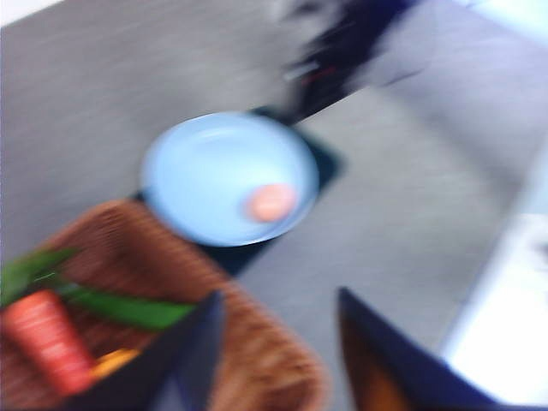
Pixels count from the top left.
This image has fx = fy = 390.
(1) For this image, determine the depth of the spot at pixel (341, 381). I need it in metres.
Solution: Its depth is about 0.403 m.
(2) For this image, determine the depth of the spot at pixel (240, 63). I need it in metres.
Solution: Its depth is about 0.649 m.
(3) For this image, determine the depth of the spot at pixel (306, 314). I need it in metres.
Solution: Its depth is about 0.437 m.
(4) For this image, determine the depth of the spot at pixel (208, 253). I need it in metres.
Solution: Its depth is about 0.460 m.
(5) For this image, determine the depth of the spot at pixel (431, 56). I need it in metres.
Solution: Its depth is about 0.721 m.
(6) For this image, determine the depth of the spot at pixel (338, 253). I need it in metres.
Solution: Its depth is about 0.482 m.
